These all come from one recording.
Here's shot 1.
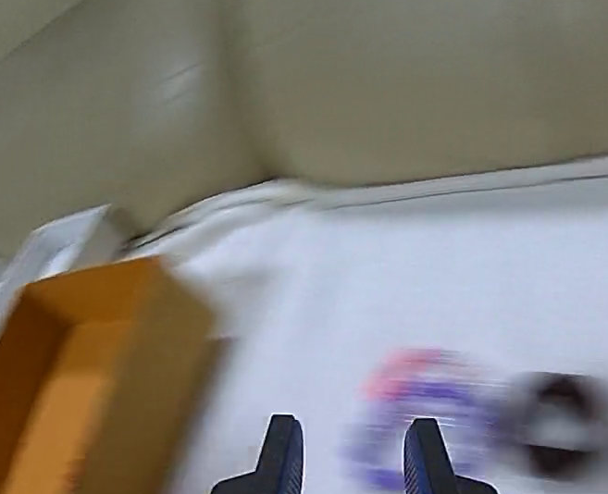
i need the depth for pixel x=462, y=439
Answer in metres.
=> 0.227
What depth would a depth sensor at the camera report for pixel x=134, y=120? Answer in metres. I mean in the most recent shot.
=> 0.502
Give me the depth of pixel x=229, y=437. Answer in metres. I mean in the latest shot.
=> 0.299
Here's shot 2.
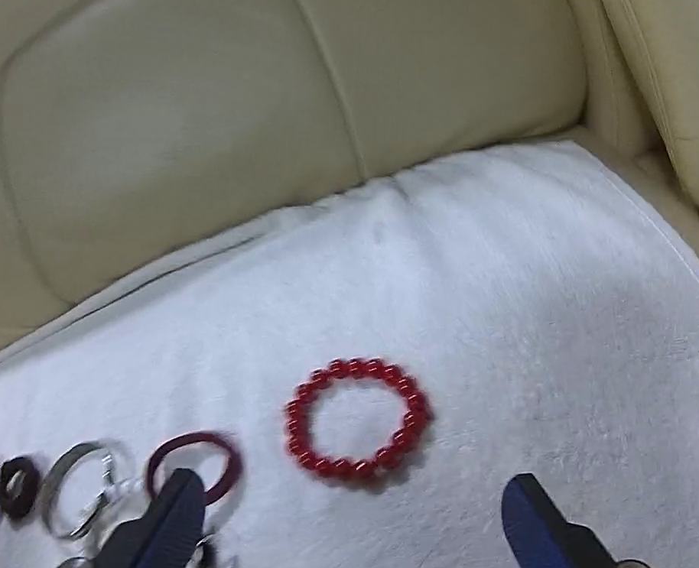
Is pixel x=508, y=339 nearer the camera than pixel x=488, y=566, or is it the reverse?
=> pixel x=488, y=566
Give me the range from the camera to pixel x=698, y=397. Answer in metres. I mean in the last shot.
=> 0.154
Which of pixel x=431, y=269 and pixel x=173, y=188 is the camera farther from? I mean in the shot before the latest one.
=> pixel x=173, y=188
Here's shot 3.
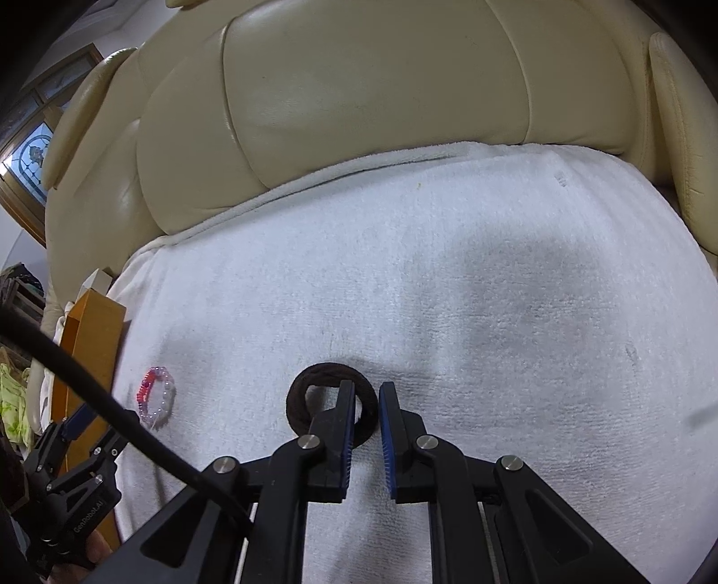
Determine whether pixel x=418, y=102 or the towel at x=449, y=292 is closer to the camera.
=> towel at x=449, y=292
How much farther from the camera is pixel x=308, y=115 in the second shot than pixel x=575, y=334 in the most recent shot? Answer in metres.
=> 0.206
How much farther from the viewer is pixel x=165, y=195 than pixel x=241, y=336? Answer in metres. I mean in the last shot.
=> 0.103
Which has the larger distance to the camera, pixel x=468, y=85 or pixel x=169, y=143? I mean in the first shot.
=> pixel x=169, y=143
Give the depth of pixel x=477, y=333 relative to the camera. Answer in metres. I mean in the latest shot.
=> 0.128
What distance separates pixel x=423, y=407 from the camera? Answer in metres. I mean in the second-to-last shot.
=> 0.191
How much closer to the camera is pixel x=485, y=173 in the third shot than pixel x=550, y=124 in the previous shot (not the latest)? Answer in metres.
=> 0.176
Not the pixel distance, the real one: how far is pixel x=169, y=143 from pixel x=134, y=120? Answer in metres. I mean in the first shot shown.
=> 0.047
